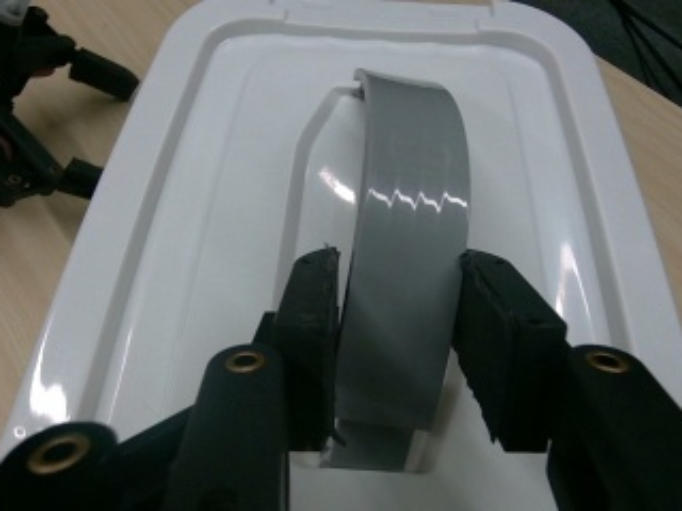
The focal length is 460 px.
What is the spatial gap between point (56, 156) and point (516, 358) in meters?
0.349

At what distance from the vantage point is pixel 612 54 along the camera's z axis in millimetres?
1326

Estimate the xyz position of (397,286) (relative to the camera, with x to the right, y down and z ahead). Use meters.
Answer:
(0.012, 0.007, 0.100)

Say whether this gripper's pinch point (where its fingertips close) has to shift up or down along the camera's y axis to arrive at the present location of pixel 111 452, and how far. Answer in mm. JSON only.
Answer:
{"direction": "down", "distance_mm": 17}

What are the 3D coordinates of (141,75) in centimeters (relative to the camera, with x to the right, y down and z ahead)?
(-15.5, -14.0, 36.4)

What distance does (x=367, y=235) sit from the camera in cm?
10.1

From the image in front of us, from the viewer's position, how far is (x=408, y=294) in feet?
0.327

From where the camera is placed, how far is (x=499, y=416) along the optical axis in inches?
3.04

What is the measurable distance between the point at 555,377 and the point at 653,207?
294 mm

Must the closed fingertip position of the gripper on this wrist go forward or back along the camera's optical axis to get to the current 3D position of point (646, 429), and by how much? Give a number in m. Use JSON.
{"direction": "back", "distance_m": 0.059}

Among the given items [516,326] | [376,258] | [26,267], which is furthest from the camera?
[26,267]

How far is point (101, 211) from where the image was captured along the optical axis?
0.191m

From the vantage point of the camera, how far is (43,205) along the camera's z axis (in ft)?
1.003

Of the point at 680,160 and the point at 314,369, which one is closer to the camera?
the point at 314,369

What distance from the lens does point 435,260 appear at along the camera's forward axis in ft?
0.328

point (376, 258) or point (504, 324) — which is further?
point (376, 258)

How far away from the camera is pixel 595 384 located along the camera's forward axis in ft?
0.205

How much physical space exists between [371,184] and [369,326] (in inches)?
1.26

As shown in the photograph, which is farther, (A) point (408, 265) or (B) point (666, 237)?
(B) point (666, 237)

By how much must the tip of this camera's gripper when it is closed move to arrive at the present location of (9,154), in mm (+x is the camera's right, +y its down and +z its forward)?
(-191, -61, 141)

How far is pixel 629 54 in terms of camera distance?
132.9cm

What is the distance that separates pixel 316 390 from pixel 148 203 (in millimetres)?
148

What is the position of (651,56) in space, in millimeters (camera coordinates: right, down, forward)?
(914, -588, 1322)

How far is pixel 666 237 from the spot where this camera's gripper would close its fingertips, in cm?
26.9

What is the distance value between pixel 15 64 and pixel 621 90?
0.420m

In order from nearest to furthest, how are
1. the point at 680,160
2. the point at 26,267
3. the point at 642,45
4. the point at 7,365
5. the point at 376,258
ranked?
the point at 376,258, the point at 7,365, the point at 26,267, the point at 680,160, the point at 642,45

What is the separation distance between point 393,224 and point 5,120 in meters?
0.255
